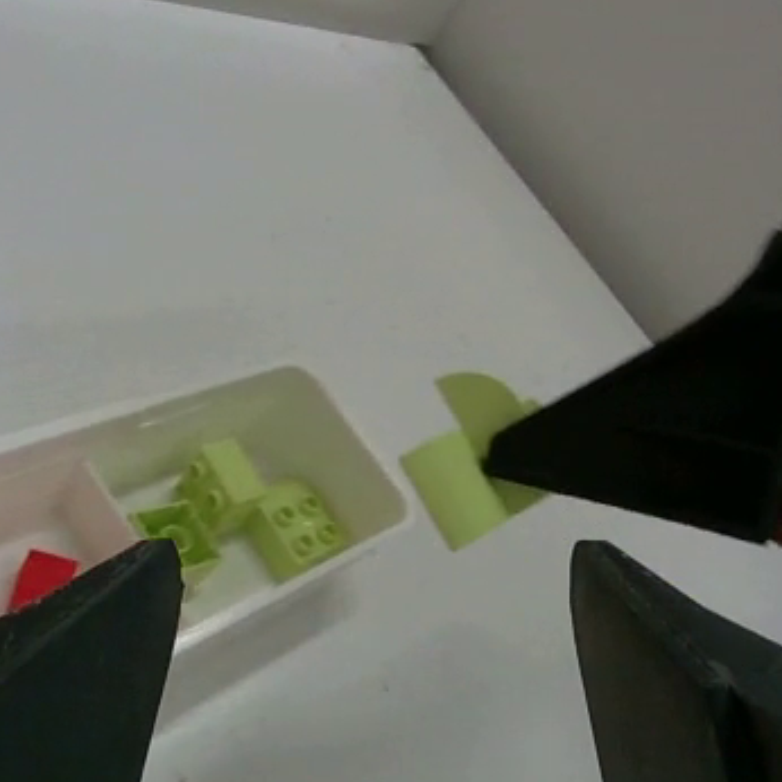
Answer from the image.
1. Horizontally in the frame, is the small red lego at (46, 563) to the right or left of the hand?
left
2. Can you tell me whether moving the gripper 20 cm forward would bring its fingertips beyond the small red lego at (46, 563)? Reply YES or NO.
YES
